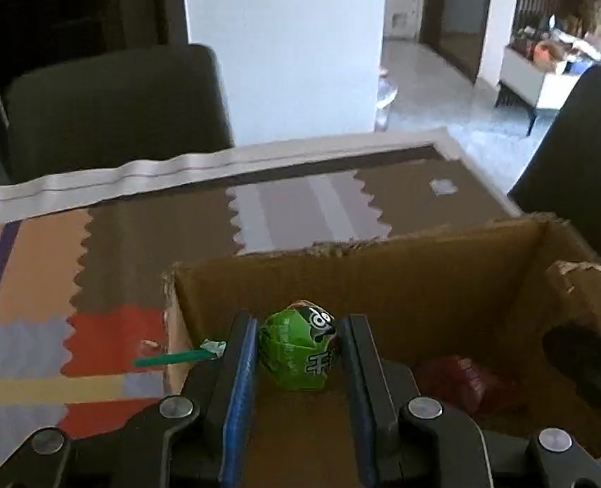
The green lollipop at (x=298, y=355) is how far from the camera? Reply in plain English.
Answer:
Measured from the camera, the green lollipop at (x=298, y=355) is 4.5 inches away.
What's the camera-distance offset of the point at (x=580, y=10) beyond the point at (x=551, y=396)? Reply in plain English.
Answer:
The extra depth of the point at (x=580, y=10) over the point at (x=551, y=396) is 64.7 inches.
Is the red packet at (x=458, y=383) nearer than 5 inches to the camera or not?
Answer:
No
How far back from the lens is the open cardboard box at (x=375, y=260)? Reply in plain English.
Answer:
In camera coordinates, the open cardboard box at (x=375, y=260) has a depth of 8.8 inches.
Out of the point at (x=139, y=120) and the point at (x=498, y=111), which is closer in? Reply in plain English.
Answer:
From the camera's viewpoint, the closer of the point at (x=139, y=120) and the point at (x=498, y=111) is the point at (x=139, y=120).
Compute the depth difference, the point at (x=239, y=234) minus the point at (x=495, y=266). Reply in plain English.
Answer:
How much farther the point at (x=239, y=234) is than the point at (x=495, y=266) from the camera: 7.7 inches.
At what distance from the camera does the point at (x=70, y=118) appear? Reply in plain English.
Answer:
Along the camera's viewing axis, the point at (x=70, y=118) is 23.0 inches out.
How far is the open cardboard box at (x=375, y=260) to the red packet at (x=458, y=383)? Reply in plain English.
Answer:
The distance of the open cardboard box at (x=375, y=260) from the red packet at (x=458, y=383) is about 4.8 inches.
